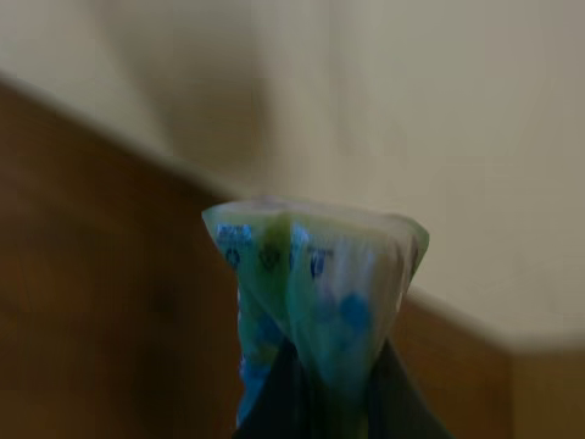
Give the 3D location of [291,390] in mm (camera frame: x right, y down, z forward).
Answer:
(0, 29, 66)

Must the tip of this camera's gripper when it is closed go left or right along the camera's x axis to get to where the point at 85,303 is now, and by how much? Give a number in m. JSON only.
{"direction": "left", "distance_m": 0.130}

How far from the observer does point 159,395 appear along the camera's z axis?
259 millimetres

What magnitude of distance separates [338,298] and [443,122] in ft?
0.613

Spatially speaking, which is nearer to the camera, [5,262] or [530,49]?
[530,49]

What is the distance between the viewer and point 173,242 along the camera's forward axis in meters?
0.289

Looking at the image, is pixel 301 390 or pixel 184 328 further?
pixel 184 328

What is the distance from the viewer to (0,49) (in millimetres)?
234

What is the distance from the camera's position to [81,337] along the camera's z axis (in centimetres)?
24.0

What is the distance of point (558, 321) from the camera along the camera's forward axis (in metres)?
0.470

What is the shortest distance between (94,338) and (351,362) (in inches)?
8.70

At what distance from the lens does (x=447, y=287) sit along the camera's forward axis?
0.434 meters

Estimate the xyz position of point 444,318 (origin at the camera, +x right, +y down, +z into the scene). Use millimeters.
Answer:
(197, 129, 497)

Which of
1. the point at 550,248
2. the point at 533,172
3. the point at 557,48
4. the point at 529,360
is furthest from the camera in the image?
the point at 529,360

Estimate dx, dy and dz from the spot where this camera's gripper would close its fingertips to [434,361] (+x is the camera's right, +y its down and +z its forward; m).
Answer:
(0.163, 0.136, 0.366)

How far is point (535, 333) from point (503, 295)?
0.155 m

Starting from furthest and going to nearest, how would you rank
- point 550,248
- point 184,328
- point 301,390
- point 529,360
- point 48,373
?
point 529,360 → point 550,248 → point 184,328 → point 48,373 → point 301,390

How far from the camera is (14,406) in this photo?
21.4cm

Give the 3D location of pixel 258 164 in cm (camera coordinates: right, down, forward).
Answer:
(-2.3, -4.0, 28.9)

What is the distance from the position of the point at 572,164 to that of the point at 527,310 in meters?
0.280

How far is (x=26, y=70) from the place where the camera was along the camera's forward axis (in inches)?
9.61

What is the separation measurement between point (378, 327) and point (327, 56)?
0.533 ft

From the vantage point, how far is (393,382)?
66 mm

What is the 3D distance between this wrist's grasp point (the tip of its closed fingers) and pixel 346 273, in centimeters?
3.6

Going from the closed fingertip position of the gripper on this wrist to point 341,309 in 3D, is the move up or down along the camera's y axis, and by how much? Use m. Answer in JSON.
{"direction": "up", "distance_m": 0.019}

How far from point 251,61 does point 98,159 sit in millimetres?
130
